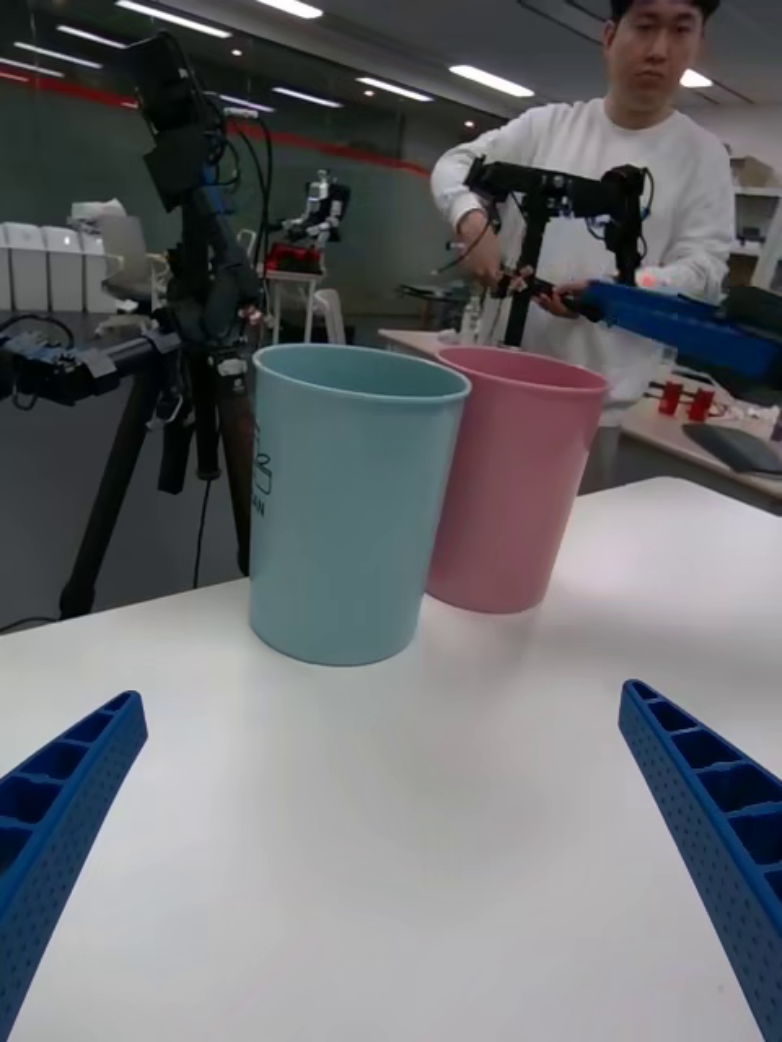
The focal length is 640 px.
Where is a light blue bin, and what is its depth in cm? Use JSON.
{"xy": [349, 476], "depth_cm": 39.7}
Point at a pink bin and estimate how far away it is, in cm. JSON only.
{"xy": [522, 446], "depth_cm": 49.9}
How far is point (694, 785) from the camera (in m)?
0.120
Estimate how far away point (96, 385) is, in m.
0.519
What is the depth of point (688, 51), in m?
1.049
